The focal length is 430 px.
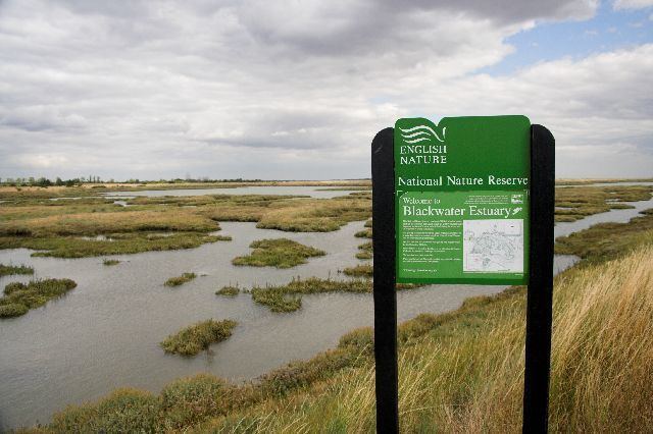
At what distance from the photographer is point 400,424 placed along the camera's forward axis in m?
4.73

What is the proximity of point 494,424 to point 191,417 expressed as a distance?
6.52m

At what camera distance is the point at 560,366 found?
5051mm

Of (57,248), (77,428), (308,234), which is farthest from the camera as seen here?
(308,234)

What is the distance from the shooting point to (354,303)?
707 inches

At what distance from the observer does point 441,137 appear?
12.3ft

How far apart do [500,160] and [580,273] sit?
14.3 m

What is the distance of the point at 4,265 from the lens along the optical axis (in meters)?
26.3

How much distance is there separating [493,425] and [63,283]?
74.1 ft

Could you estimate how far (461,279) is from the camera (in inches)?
144

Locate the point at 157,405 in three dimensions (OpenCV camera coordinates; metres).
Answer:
(-3.69, 4.13, 9.34)

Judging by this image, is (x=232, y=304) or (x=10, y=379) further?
(x=232, y=304)

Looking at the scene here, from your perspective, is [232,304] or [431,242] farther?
[232,304]

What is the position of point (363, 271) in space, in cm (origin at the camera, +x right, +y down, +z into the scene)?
(199, 292, 2289)

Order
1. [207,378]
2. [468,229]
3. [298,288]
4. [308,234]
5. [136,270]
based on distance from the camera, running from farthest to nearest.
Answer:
[308,234] → [136,270] → [298,288] → [207,378] → [468,229]

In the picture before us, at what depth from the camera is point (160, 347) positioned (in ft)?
44.6

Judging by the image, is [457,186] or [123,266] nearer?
[457,186]

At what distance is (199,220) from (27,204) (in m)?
42.9

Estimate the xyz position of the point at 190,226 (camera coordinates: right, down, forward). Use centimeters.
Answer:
(-1333, 95, 4184)

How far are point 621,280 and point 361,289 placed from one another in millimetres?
12322

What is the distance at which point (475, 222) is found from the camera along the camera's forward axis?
3670 mm

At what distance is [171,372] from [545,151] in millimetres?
11501

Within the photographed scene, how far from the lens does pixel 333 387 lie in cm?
802
